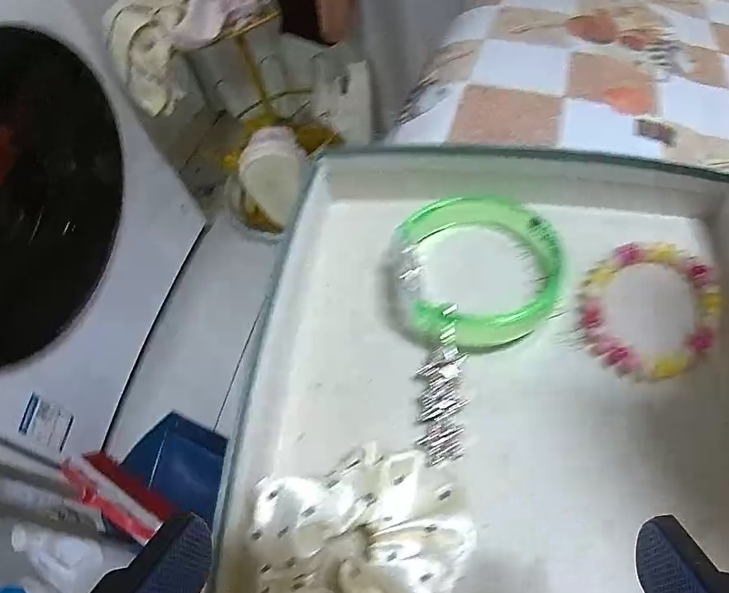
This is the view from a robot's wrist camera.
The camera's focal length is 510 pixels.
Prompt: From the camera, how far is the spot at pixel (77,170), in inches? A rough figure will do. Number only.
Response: 28

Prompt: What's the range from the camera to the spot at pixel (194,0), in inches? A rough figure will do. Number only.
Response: 26

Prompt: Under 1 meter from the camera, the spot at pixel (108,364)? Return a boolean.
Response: true

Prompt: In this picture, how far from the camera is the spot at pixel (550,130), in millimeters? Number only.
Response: 280

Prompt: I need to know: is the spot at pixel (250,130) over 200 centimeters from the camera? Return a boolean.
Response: false

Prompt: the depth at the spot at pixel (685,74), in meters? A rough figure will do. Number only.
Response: 0.30

